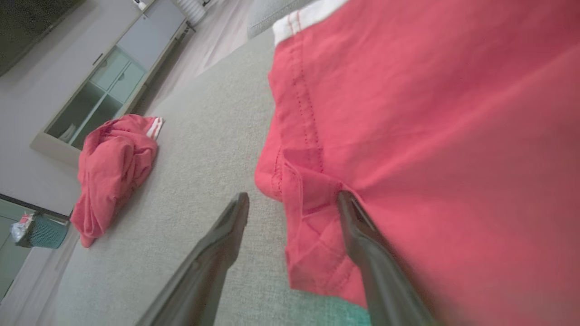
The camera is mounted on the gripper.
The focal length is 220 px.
What distance is the point at [179, 166] from the camera at?
(1) 23.6 cm
(2) 10.8 cm
Answer: (1)
What's the 3D distance the point at [190, 105] to the point at [202, 58]?
(1) 405.0 cm
(2) 193.1 cm
Answer: (2)
Next: depth of the point at [190, 105] minus depth of the point at [342, 50].
(1) 46.4 cm
(2) 21.2 cm
Answer: (2)
How far does the point at [202, 58] lie from the point of view of this shot?
(1) 188.3 cm
(2) 126.7 cm
Answer: (1)
In the actual world, the point at [352, 133] is how far from the point at [179, 166]?
(1) 14.2 cm
(2) 10.0 cm
(3) 20.1 cm
(4) 28.4 cm
Answer: (3)
What's the z-distance of the point at [98, 35] from the camera?
(1) 207.0 cm
(2) 98.2 cm
(3) 22.1 cm
(4) 46.6 cm
Answer: (1)
The point at [312, 45] is how far from the camera?
(1) 51.9 cm
(2) 23.7 cm
(3) 10.8 cm
(4) 4.9 cm
Answer: (3)
Compute the depth of the point at [352, 133] in camera coordinates.
(1) 16.0 cm
(2) 9.8 cm
Answer: (2)
